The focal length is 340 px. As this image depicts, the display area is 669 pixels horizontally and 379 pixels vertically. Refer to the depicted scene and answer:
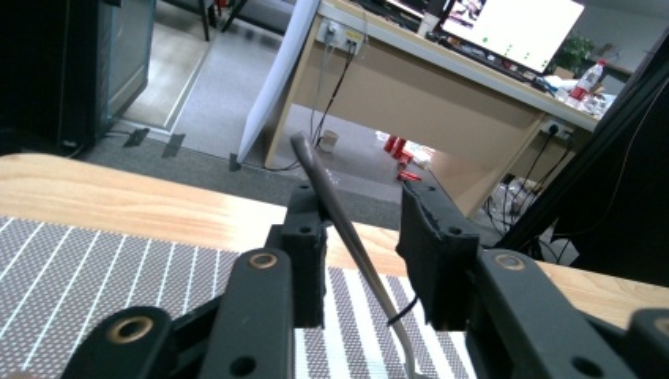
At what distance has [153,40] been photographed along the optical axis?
227.8cm

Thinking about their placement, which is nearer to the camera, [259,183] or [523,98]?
[259,183]

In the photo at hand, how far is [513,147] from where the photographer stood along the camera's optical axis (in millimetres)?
1718

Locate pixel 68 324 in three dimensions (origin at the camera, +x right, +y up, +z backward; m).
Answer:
(-0.111, -0.057, -0.143)

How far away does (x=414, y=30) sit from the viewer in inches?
61.83

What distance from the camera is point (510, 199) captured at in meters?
2.156

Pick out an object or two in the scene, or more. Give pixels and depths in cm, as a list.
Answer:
- metal fork (327, 198): 9.1 cm

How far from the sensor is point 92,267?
0.167m

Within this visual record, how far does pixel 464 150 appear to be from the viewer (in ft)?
5.528

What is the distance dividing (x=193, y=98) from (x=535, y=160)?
1.827 m

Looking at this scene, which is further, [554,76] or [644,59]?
[554,76]

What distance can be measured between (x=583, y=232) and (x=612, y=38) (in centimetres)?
472.6

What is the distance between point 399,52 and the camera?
1.330 m

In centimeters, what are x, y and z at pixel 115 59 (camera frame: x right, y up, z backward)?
(-76.7, 45.8, -119.4)

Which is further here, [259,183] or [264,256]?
[259,183]

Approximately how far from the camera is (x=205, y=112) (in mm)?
1751

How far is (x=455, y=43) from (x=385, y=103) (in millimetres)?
638

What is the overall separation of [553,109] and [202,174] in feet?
5.195
